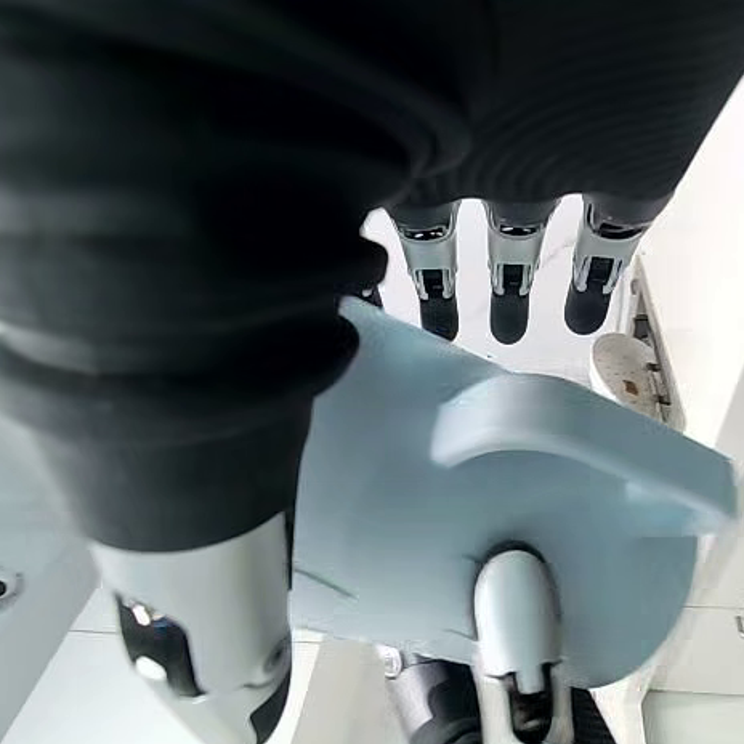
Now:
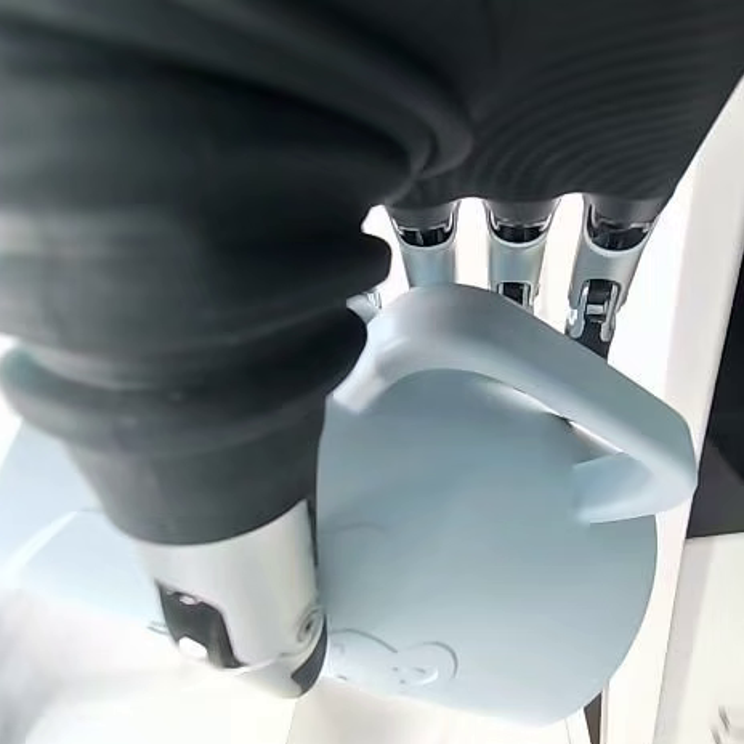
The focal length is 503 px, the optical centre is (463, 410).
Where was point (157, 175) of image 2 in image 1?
on the gripper
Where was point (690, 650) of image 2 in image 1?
[734, 544]
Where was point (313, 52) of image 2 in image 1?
on the gripper
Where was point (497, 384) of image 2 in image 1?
hidden
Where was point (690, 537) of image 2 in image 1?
out of view
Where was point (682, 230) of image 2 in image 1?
out of view
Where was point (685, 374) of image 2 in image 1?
out of view
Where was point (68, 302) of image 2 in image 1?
on the gripper
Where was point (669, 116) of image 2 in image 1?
on the gripper
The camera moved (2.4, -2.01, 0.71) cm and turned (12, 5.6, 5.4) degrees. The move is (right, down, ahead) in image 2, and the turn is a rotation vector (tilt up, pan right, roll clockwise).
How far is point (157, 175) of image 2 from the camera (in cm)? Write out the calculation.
In image 1: it moves with the camera, so can't triangulate
Estimated depth: about 4.1 cm
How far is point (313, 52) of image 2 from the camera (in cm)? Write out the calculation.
In image 1: it moves with the camera, so can't triangulate
Estimated depth: about 4.6 cm
